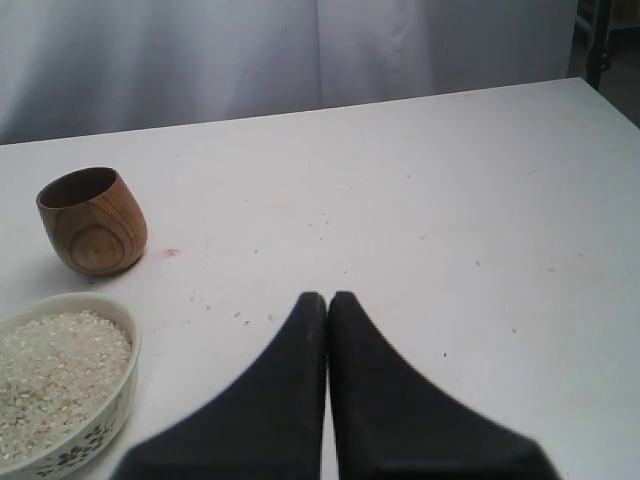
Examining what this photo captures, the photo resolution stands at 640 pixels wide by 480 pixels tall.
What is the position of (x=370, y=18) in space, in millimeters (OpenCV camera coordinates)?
(77, -305, 752)

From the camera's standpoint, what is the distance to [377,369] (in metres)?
0.08

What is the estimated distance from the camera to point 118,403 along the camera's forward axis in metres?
0.28

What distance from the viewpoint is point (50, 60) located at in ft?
2.80

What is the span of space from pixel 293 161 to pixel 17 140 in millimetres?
629

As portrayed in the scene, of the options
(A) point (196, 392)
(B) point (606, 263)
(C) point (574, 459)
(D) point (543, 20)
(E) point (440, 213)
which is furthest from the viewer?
(D) point (543, 20)

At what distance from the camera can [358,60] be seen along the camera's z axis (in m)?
0.79

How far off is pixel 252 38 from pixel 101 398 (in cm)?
68.3

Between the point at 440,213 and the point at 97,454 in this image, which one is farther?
the point at 440,213

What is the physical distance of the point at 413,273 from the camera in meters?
0.39

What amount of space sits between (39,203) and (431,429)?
1.325ft

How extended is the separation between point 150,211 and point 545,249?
1.236 ft

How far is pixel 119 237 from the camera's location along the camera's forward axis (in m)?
0.41

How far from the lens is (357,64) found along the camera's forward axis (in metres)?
0.80

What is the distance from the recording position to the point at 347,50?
31.26 inches

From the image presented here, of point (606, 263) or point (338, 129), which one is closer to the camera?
point (606, 263)

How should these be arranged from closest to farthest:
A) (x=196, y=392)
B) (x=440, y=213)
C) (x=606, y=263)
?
(x=196, y=392) < (x=606, y=263) < (x=440, y=213)

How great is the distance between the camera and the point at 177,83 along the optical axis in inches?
34.56

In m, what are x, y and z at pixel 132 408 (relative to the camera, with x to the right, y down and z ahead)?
(-0.119, 0.120, 0.316)

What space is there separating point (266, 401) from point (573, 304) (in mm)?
331

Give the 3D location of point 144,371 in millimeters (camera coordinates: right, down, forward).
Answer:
(-120, 104, 340)

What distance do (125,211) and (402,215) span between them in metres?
0.24

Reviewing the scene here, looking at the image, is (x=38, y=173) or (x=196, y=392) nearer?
(x=196, y=392)
